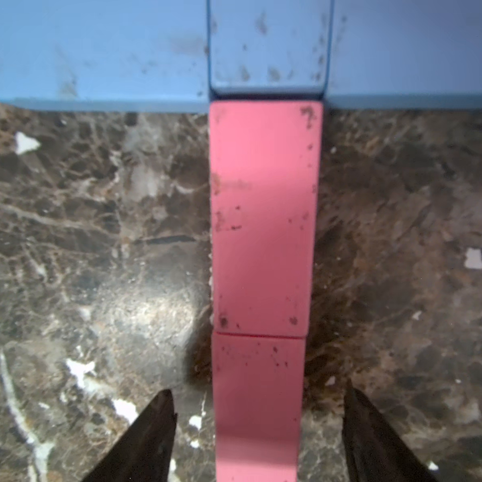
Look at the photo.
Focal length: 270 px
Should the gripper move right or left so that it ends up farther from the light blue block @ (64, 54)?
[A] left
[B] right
[B] right
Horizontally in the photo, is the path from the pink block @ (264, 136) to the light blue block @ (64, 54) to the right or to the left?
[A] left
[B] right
[A] left
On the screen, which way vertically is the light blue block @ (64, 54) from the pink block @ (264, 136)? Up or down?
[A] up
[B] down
[A] up
